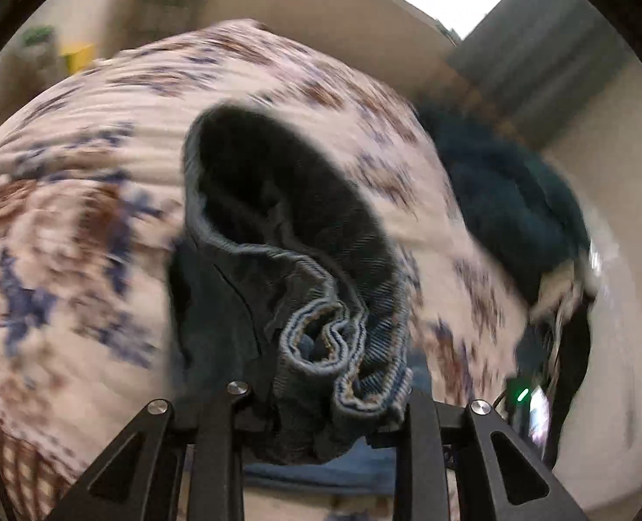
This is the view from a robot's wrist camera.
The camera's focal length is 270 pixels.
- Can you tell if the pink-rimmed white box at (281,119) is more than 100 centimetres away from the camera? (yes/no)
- I can't spot any pink-rimmed white box.
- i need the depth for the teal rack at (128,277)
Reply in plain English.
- I can't tell, because I don't see any teal rack.
- Do you see a dark teal garment anywhere? (yes/no)
- Yes
